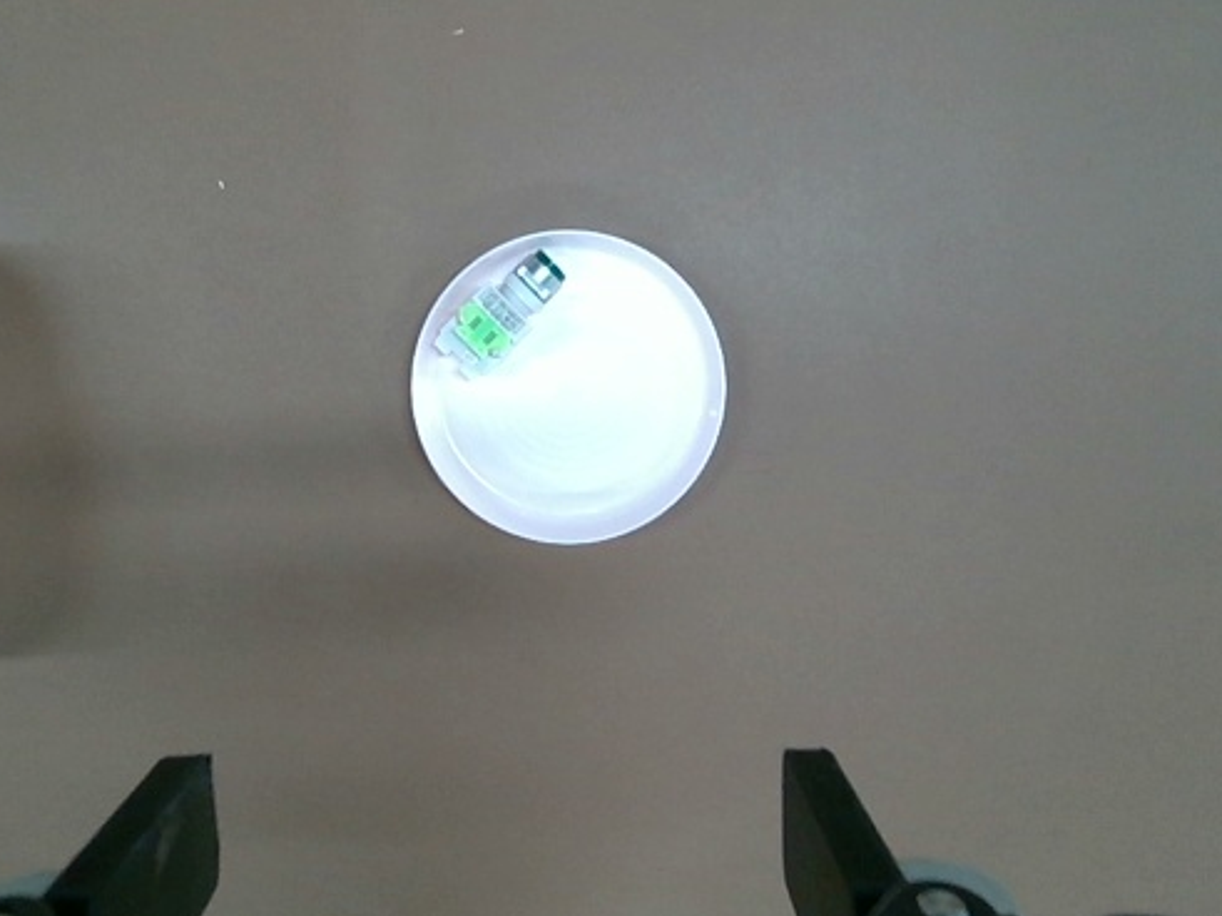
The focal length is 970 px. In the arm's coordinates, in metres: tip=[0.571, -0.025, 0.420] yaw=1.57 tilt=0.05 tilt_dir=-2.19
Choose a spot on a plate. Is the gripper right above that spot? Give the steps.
Plate: at (588, 434)
Where the gripper would land: (565, 455)
Gap right in the picture ≈ 0.014 m
Gap up in the picture ≈ 0.013 m
Picture right, in the arm's axes = (cos(yaw), sin(yaw)) = (cos(1.57), sin(1.57)) = (0.001, 1.000)
Picture up, in the arm's axes = (-sin(yaw), cos(yaw)) = (-1.000, 0.001)
Move = gap right * picture right + gap up * picture up = 0.014 * (0.001, 1.000) + 0.013 * (-1.000, 0.001) = (-0.013, 0.014) m
New position = tip + move = (0.571, -0.025) + (-0.013, 0.014) = (0.558, -0.011) m
Distance to move = sqrt((-0.013)^2 + 0.014^2) = 0.019 m
Lined up (within 0.02 m)? 0.019 < 0.02, so yes
